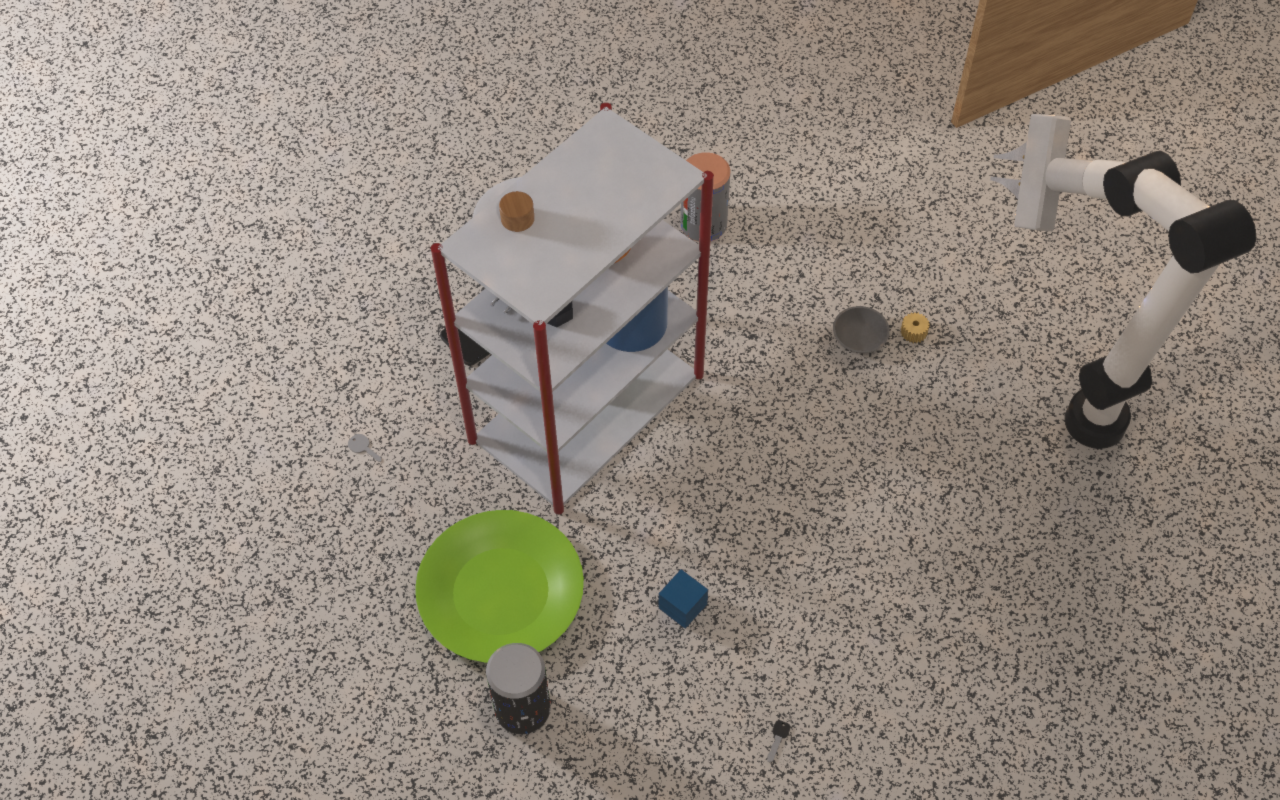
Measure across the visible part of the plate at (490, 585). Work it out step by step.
Physical span ≈ 20.5 cm
Opposite edges: (416, 600), (581, 568)
Span in pixels = √((581 − 416)² + (600 − 568)²) = 168 px
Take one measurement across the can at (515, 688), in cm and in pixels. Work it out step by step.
Physical span ≈ 6.4 cm
Opposite edges: (490, 693), (547, 683)
Span in pixels = √((547 − 490)² + (693 − 683)²) = 58 px
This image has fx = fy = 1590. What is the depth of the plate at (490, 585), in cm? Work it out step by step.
Distance from the camera = focal length × physical span ÷ span in pixels = 1590 × 20.5 ÷ 168 = 194.0 cm
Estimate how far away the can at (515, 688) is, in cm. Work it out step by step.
Distance from the camera = focal length × physical span ÷ span in pixels = 1590 × 6.4 ÷ 58 = 175.4 cm
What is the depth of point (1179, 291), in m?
1.75
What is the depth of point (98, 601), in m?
1.95
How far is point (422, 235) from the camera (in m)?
2.25
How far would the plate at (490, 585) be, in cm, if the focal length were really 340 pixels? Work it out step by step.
Distance from the camera = focal length × physical span ÷ span in pixels = 340 × 20.5 ÷ 168 = 41.5 cm
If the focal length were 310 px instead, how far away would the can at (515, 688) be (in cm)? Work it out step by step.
Distance from the camera = focal length × physical span ÷ span in pixels = 310 × 6.4 ÷ 58 = 34.2 cm
